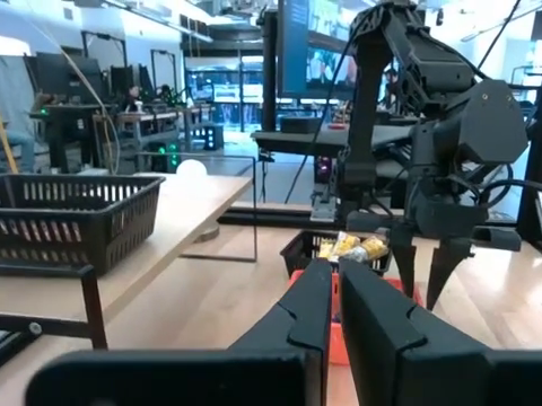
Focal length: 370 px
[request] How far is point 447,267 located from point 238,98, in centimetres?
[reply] ~411.9 cm.
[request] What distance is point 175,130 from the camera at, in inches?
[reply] ~172.0 in.
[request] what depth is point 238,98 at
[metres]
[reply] ~4.257 m.
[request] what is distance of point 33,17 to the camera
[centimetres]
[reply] ~398.0 cm.
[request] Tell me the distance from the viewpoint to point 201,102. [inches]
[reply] ~170.0 in.
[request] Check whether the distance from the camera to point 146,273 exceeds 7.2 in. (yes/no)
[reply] Yes.
